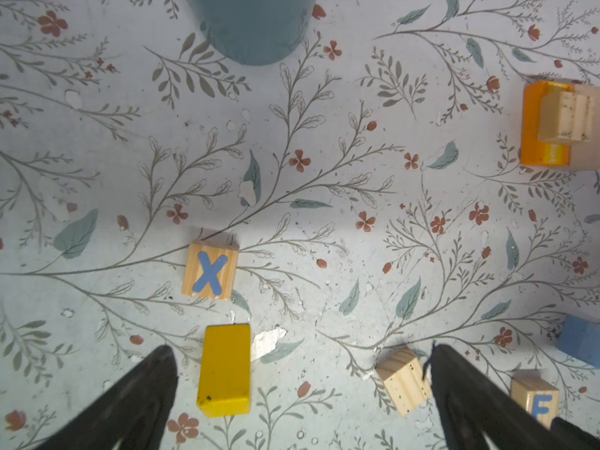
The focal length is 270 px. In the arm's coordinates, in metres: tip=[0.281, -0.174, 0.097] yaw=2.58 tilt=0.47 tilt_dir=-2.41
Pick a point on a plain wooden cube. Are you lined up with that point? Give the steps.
Plain wooden cube: pixel (399, 373)
Going straight down, the gripper lands at: (284, 282)
Offset right in the picture ≈ 0.080 m
Offset up in the picture ≈ -0.060 m
Picture right, in the arm's axes = (cos(yaw), sin(yaw)) = (cos(2.58), sin(2.58)) = (-0.846, 0.533)
Picture up, in the arm's axes = (-sin(yaw), cos(yaw)) = (-0.533, -0.846)
Move = offset right * picture right + offset up * picture up = 0.080 * (-0.846, 0.533) + (-0.060) * (-0.533, -0.846) = (-0.036, 0.093) m
Goal = tip + move = (0.281, -0.174) + (-0.036, 0.093) = (0.245, -0.081) m
Length of the move = sqrt((-0.036)^2 + 0.093^2) = 0.100 m
Lined up (within 0.02 m)? 0.100 >= 0.02, so no
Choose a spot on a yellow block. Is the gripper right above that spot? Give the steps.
Yellow block: pixel (226, 377)
Going straight down, the gripper lands at: (284, 282)
Offset right in the picture ≈ -0.037 m
Offset up in the picture ≈ -0.047 m
Picture right, in the arm's axes = (cos(yaw), sin(yaw)) = (cos(2.58), sin(2.58)) = (-0.846, 0.533)
Picture up, in the arm's axes = (-sin(yaw), cos(yaw)) = (-0.533, -0.846)
Move = offset right * picture right + offset up * picture up = -0.037 * (-0.846, 0.533) + (-0.047) * (-0.533, -0.846) = (0.056, 0.020) m
Goal = tip + move = (0.281, -0.174) + (0.056, 0.020) = (0.337, -0.154) m
Length of the move = sqrt(0.056^2 + 0.020^2) = 0.059 m
Lined up (within 0.02 m)? 0.059 >= 0.02, so no
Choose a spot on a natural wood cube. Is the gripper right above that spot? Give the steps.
Natural wood cube: pixel (210, 270)
Going straight down, the gripper lands at: (284, 282)
Offset right in the picture ≈ -0.047 m
Offset up in the picture ≈ 0.013 m
Picture right, in the arm's axes = (cos(yaw), sin(yaw)) = (cos(2.58), sin(2.58)) = (-0.846, 0.533)
Picture up, in the arm's axes = (-sin(yaw), cos(yaw)) = (-0.533, -0.846)
Move = offset right * picture right + offset up * picture up = -0.047 * (-0.846, 0.533) + 0.013 * (-0.533, -0.846) = (0.033, -0.036) m
Goal = tip + move = (0.281, -0.174) + (0.033, -0.036) = (0.314, -0.210) m
Length of the move = sqrt(0.033^2 + (-0.036)^2) = 0.049 m
Lined up (within 0.02 m)? 0.049 >= 0.02, so no
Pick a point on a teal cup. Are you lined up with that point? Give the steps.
Teal cup: pixel (253, 11)
Going straight down, the gripper lands at: (284, 282)
Offset right in the picture ≈ -0.018 m
Offset up in the picture ≈ 0.133 m
Picture right, in the arm's axes = (cos(yaw), sin(yaw)) = (cos(2.58), sin(2.58)) = (-0.846, 0.533)
Picture up, in the arm's axes = (-sin(yaw), cos(yaw)) = (-0.533, -0.846)
Move = offset right * picture right + offset up * picture up = -0.018 * (-0.846, 0.533) + 0.133 * (-0.533, -0.846) = (-0.056, -0.122) m
Goal = tip + move = (0.281, -0.174) + (-0.056, -0.122) = (0.225, -0.296) m
Length of the move = sqrt((-0.056)^2 + (-0.122)^2) = 0.134 m
Lined up (within 0.02 m)? 0.134 >= 0.02, so no
